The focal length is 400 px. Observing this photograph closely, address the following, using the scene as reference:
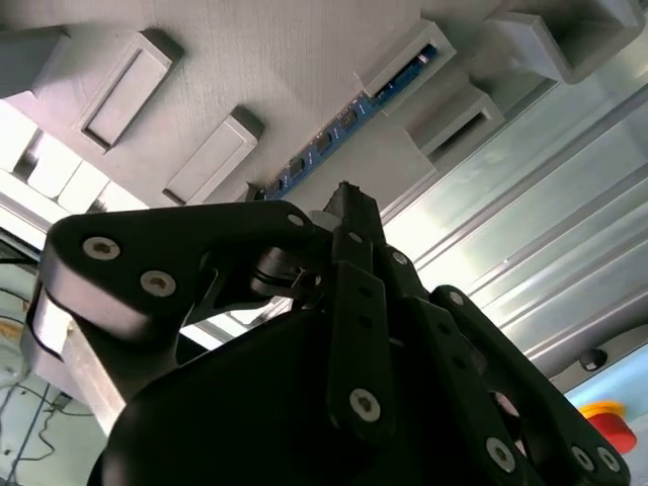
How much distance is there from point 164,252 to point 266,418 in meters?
0.041

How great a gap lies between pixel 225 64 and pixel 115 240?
0.400 ft

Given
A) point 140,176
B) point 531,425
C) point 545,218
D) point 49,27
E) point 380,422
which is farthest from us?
point 545,218

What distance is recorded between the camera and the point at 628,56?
7.20 inches

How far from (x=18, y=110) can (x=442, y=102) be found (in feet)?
0.667

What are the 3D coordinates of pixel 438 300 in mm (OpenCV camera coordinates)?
(35, 18, 120)

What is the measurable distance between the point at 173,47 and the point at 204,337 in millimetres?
183

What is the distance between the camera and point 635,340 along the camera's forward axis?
246 millimetres

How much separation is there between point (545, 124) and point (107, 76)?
0.670 feet

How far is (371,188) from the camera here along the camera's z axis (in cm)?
21.0

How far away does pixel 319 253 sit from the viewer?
0.117 meters

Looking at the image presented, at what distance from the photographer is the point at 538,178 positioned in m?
0.214

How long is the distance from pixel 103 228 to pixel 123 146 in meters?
0.132

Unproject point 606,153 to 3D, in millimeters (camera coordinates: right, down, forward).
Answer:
(148, -45, 207)

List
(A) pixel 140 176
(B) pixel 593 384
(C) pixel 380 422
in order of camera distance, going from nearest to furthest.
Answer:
(C) pixel 380 422 → (A) pixel 140 176 → (B) pixel 593 384

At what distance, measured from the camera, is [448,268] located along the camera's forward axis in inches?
9.63

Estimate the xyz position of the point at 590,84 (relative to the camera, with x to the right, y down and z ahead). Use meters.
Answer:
(0.128, -0.074, 0.189)

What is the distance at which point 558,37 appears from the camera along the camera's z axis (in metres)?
0.156

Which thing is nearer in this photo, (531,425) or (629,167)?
(531,425)

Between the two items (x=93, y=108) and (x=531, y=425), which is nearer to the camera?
(x=531, y=425)

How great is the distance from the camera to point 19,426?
4.900ft

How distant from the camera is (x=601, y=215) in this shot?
226 mm
